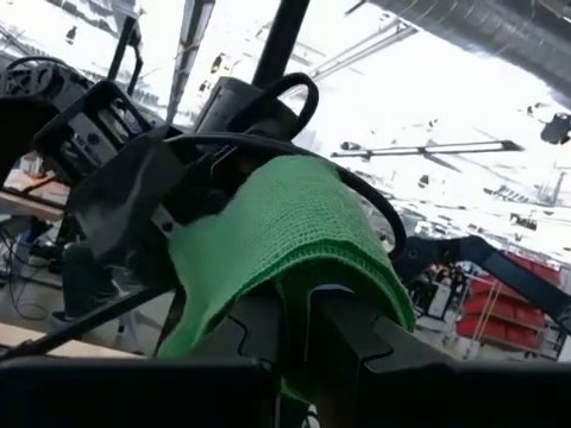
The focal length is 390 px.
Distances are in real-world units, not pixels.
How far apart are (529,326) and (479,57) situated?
333.9 cm

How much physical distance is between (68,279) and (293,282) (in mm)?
2399

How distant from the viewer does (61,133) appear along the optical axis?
20.8 centimetres

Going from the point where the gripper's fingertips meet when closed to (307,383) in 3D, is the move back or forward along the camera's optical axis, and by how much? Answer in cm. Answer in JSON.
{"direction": "back", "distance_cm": 2.0}

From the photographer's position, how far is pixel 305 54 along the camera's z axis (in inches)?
157.48

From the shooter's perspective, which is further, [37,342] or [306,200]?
[37,342]

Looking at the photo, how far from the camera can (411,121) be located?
4.637m

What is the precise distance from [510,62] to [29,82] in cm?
318.3

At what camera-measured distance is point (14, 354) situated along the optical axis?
0.521m

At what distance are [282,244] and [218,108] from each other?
0.213 m

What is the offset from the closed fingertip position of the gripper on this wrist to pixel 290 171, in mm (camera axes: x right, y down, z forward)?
(0, -34, 18)

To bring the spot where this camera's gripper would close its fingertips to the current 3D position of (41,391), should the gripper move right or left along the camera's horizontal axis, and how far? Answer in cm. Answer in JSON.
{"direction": "left", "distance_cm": 2.4}

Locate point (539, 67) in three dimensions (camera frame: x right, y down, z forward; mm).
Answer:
(1765, -1025, 2825)

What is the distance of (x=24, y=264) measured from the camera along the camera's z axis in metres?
2.584

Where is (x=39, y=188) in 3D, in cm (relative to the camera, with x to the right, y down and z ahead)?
(-128.2, -13.4, 190.6)

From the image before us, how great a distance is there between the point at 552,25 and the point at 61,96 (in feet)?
10.247

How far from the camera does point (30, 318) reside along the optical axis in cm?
218.1

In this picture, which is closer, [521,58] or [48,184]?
[48,184]

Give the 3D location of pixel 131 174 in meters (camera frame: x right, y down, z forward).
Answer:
(-0.079, -0.020, 0.191)

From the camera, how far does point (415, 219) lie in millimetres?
5290

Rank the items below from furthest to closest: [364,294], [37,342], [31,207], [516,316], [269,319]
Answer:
[516,316]
[31,207]
[37,342]
[364,294]
[269,319]

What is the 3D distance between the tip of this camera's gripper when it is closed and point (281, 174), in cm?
3.8

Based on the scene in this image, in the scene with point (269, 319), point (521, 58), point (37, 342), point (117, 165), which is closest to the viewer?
point (269, 319)

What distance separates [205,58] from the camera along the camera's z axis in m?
4.089

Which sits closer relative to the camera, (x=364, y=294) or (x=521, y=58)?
(x=364, y=294)

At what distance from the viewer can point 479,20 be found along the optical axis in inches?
101.20

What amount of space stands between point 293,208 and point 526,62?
3.338 metres
